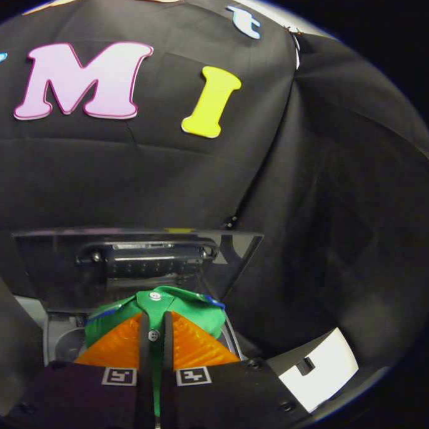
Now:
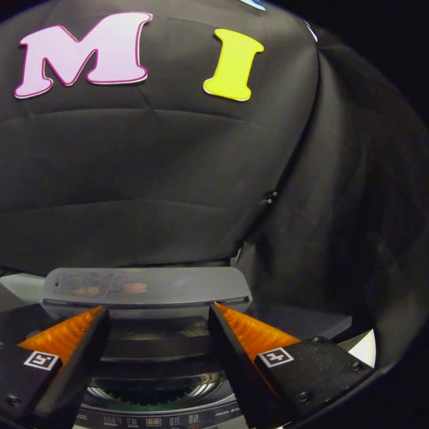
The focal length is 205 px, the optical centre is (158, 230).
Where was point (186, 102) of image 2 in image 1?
[165, 138]
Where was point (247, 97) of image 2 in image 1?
[216, 134]
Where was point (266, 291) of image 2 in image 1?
[230, 302]
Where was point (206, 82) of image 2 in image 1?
[184, 120]
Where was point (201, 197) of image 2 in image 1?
[169, 222]
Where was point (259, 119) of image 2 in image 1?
[224, 153]
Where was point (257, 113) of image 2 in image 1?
[224, 147]
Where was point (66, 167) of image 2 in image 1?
[53, 192]
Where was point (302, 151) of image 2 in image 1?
[260, 180]
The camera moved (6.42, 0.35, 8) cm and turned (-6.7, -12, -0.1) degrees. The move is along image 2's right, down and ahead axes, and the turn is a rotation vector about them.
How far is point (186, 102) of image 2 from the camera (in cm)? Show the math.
In image 1: (165, 138)
Lens distortion: too large to triangulate
Depth by eye ≈ 45.1 cm
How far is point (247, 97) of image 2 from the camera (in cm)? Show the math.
In image 1: (216, 134)
Lens distortion: too large to triangulate
Depth by eye ≈ 44.4 cm
